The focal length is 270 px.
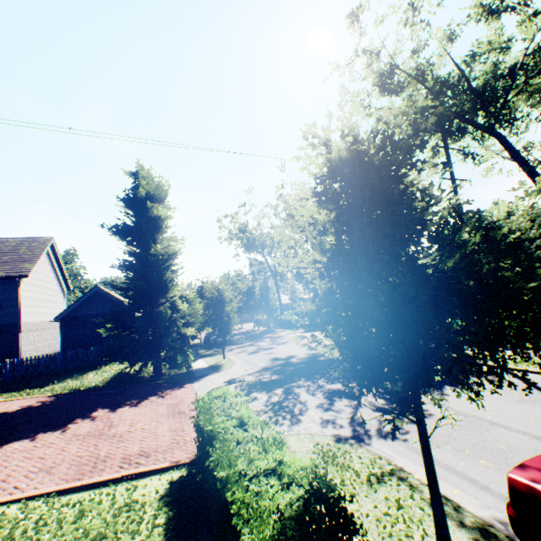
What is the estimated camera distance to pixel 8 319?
1958cm

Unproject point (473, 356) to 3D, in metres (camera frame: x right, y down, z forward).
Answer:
(2.96, 1.25, 3.94)

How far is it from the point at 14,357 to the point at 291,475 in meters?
24.4

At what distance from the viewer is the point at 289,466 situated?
4270mm

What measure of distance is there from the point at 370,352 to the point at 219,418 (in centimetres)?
380

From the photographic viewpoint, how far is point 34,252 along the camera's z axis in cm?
2292

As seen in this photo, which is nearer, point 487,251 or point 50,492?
point 487,251

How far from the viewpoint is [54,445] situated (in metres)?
8.53

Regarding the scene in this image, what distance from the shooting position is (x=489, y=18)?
1266cm

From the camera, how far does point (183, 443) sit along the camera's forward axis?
28.1 feet

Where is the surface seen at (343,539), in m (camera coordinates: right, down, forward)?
(0.73, 2.68, 2.69)

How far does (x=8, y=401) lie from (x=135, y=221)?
37.3 ft

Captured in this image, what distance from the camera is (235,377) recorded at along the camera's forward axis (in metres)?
16.0

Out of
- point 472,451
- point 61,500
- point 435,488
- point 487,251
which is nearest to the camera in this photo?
point 487,251

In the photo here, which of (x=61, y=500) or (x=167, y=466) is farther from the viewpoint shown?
(x=167, y=466)

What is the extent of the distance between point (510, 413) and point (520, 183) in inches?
299

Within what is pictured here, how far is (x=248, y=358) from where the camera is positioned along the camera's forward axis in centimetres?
2125

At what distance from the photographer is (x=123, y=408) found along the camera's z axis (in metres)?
11.9

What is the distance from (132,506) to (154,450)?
7.95 feet

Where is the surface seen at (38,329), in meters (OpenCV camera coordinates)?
(-19.18, 4.86, 22.36)

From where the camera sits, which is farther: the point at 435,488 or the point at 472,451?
the point at 472,451

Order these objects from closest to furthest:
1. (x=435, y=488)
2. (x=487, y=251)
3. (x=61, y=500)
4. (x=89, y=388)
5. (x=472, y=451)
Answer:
(x=487, y=251)
(x=435, y=488)
(x=61, y=500)
(x=472, y=451)
(x=89, y=388)

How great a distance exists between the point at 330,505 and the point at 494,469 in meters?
5.14
